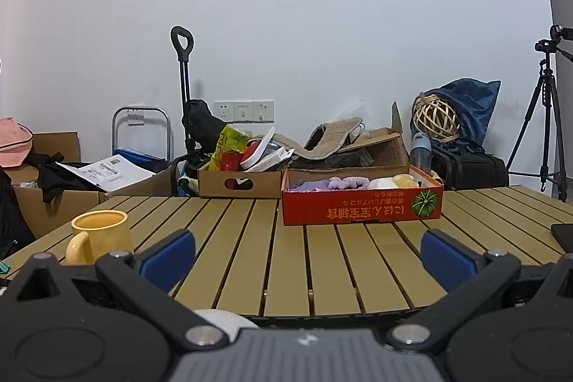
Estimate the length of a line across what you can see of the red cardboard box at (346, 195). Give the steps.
True span ≈ 32.9 cm
Endpoints: (281, 197), (442, 193)
Apparent span = √((442 - 281)² + (197 - 193)²) = 161 px
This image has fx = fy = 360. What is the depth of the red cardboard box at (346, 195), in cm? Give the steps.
Distance = focal length · true span / apparent span = 360 · 32.9 / 161 = 73.6 cm
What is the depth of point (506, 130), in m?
1.488
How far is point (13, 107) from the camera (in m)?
1.451
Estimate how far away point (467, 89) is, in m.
1.299
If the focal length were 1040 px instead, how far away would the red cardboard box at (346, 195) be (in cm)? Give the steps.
Distance = focal length · true span / apparent span = 1040 · 32.9 / 161 = 212.5 cm
